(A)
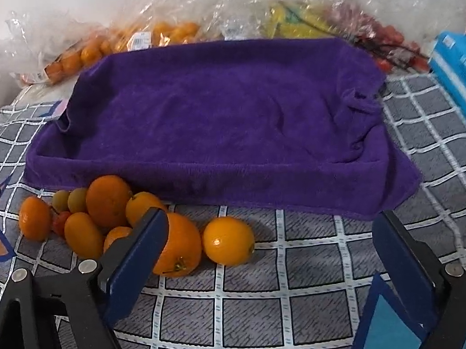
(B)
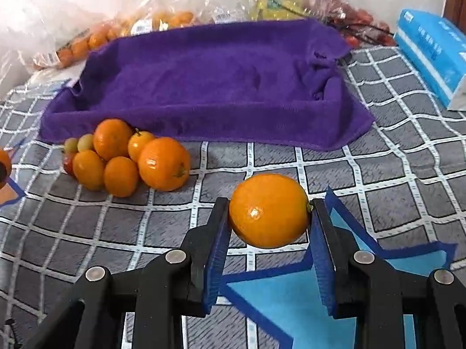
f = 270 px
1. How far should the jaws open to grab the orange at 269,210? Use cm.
3.2 cm wide.
